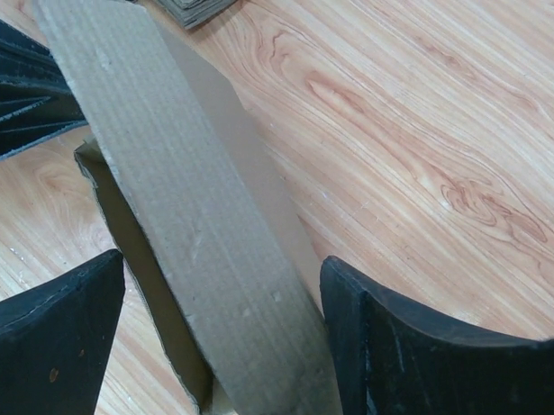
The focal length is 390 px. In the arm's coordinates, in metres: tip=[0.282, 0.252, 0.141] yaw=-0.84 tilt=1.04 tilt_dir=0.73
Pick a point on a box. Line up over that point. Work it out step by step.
Box: at (196, 206)
Where the gripper would land: (221, 260)
Offset right in the image: about -0.006 m
Offset up in the image: about 0.015 m
Image right, in the arm's axes = (cos(yaw), sin(yaw)) = (cos(-0.84), sin(-0.84)) = (0.667, -0.745)
Image up, in the arm's axes = (-sin(yaw), cos(yaw)) = (0.745, 0.667)
Move = offset right * image right + offset up * image up = -0.006 * (0.667, -0.745) + 0.015 * (0.745, 0.667) = (0.007, 0.014) m
New position = tip + move = (0.282, 0.252) + (0.007, 0.014) = (0.289, 0.266) m
Distance to move = sqrt(0.007^2 + 0.014^2) = 0.016 m
Lined up before moving (within 0.02 m)? 0.016 < 0.02, so yes
